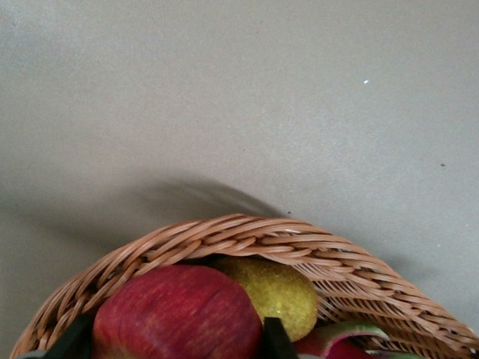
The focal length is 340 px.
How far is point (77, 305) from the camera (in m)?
0.156
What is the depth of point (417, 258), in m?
0.250
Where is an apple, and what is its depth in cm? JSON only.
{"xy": [177, 335], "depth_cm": 11.9}
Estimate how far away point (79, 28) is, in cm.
18.2
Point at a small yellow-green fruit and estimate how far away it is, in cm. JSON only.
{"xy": [280, 292], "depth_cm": 17.2}
